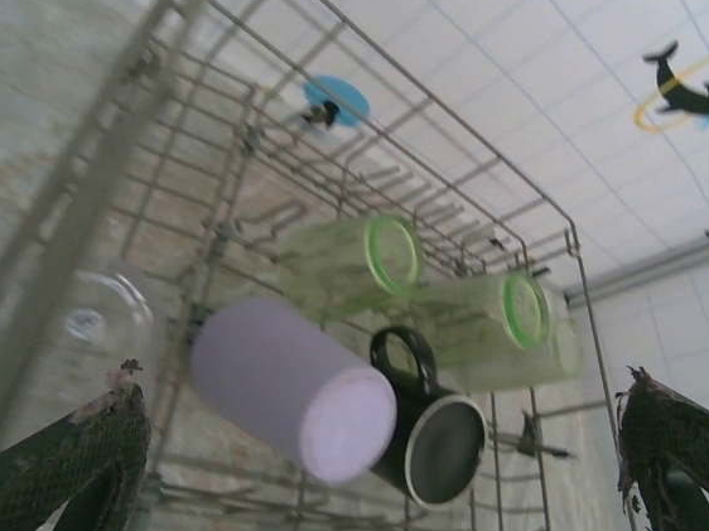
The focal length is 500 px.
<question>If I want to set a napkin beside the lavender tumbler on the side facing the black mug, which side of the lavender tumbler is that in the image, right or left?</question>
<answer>right</answer>
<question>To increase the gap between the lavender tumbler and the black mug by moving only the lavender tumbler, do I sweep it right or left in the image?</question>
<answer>left</answer>
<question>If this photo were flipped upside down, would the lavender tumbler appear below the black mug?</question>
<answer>yes</answer>
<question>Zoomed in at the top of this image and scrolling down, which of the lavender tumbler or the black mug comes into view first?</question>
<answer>the lavender tumbler</answer>
